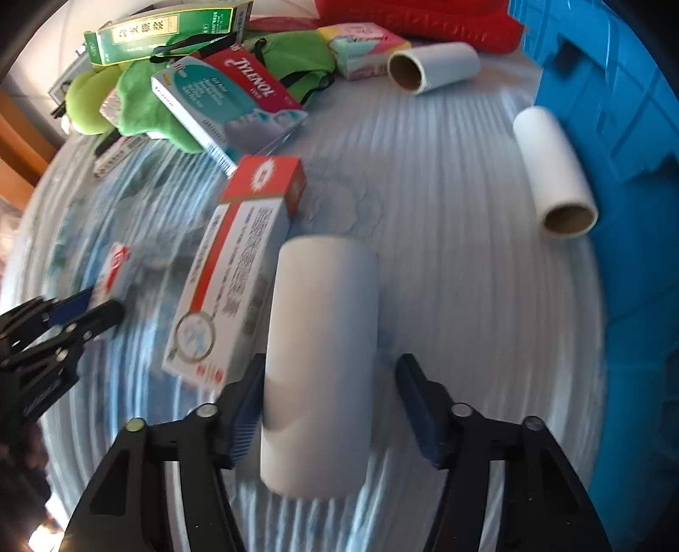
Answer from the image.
Q1. what depth is pixel 256,489 at
I need it in meters.
A1. About 0.107 m from the camera.

Q2. What's the depth of pixel 480,271 in this frame (meters)?
A2. Roughly 0.129 m from the viewpoint.

Q3. distance from pixel 227,243 to pixel 414,491 (meters)?
A3. roughly 0.162 m

